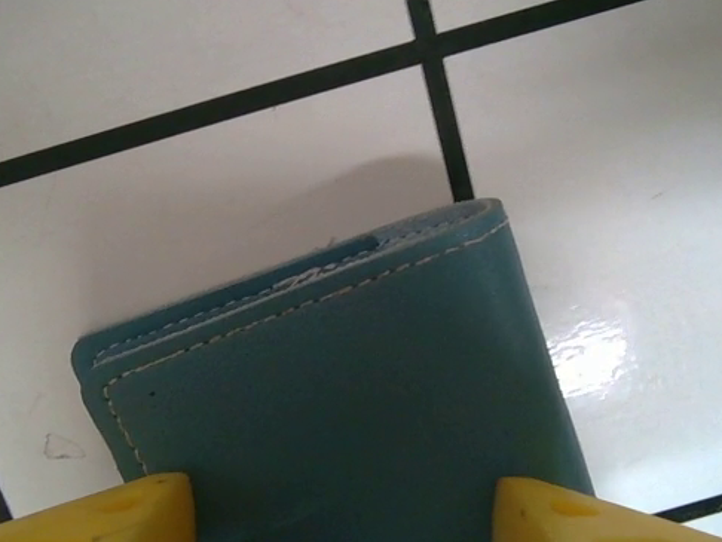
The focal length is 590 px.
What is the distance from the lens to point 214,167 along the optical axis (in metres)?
0.100

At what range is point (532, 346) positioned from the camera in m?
0.091

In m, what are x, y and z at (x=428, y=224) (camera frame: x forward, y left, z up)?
(0.094, -0.011, 0.007)

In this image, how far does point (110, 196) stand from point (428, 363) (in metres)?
0.060

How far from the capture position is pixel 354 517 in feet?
0.305

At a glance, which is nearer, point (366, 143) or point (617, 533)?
point (617, 533)

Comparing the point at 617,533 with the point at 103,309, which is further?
the point at 103,309

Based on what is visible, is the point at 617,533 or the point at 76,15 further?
the point at 76,15

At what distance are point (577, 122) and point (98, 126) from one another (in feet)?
0.268

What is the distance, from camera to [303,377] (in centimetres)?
8.8

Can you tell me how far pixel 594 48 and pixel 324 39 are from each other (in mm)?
46

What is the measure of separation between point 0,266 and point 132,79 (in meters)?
0.040

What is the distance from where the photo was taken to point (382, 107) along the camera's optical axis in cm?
10.0

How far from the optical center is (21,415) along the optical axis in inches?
4.11

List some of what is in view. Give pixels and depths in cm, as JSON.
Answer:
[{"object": "card holder", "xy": [337, 391], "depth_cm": 8.9}]

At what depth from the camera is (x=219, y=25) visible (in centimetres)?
9.6

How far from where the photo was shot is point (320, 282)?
8.7cm

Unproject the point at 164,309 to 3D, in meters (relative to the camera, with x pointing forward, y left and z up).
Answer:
(0.101, 0.035, -0.007)
